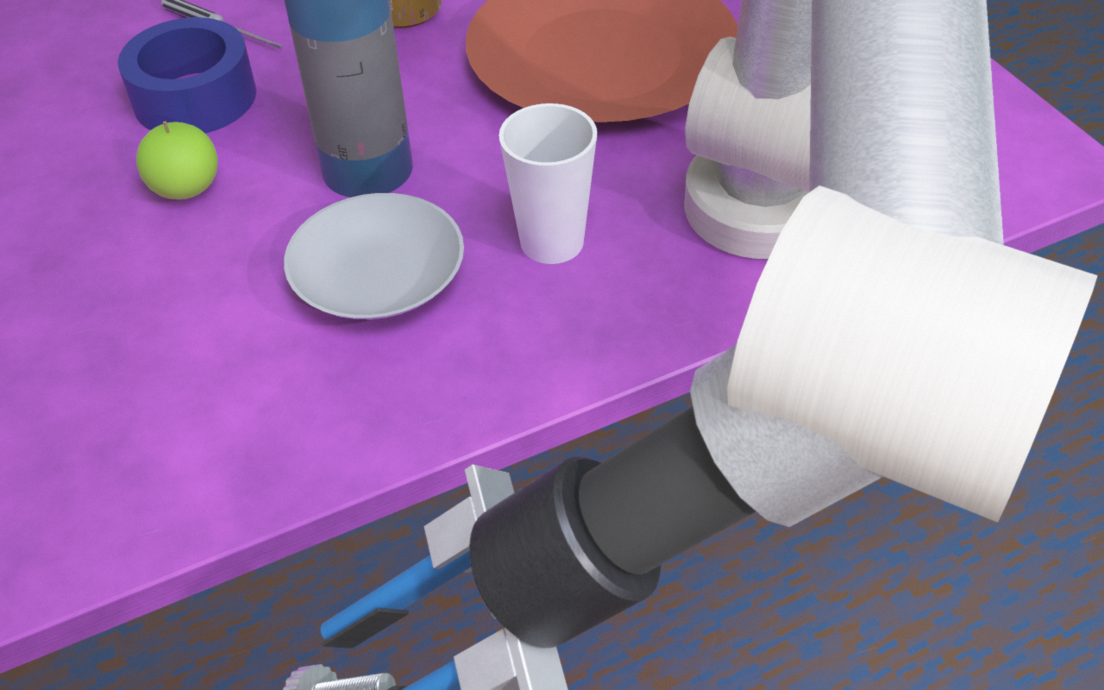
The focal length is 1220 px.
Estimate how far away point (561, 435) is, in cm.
85.2
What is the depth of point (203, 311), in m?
0.917
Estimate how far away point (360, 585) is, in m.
1.710
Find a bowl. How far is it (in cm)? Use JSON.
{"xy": [373, 255], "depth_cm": 94.7}
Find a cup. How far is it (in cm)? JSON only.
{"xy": [549, 185], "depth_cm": 87.1}
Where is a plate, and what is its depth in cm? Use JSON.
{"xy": [596, 53], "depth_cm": 111.7}
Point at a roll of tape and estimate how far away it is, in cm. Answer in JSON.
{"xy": [184, 57], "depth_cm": 110.5}
